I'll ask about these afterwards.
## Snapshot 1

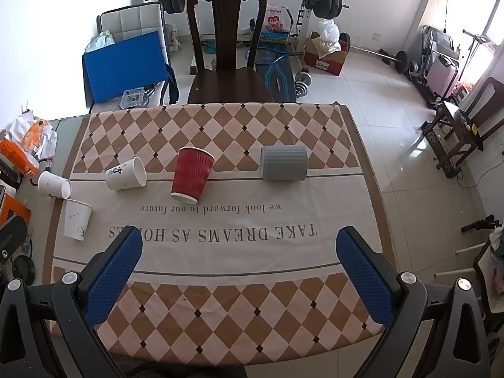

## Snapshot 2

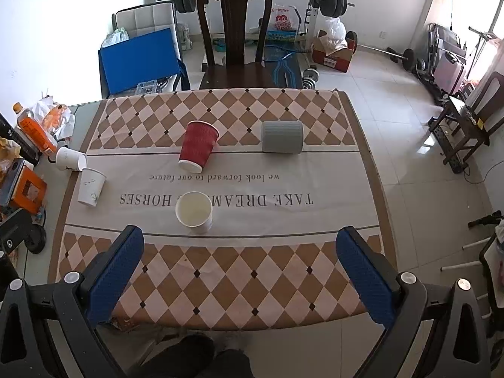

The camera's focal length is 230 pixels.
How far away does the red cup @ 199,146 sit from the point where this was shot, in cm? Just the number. 54.2
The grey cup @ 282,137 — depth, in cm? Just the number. 54.8
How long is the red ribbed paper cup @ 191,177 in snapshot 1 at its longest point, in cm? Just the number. 12.1
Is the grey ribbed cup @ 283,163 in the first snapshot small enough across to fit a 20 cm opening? yes
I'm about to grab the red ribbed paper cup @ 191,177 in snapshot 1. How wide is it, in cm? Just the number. 7.3
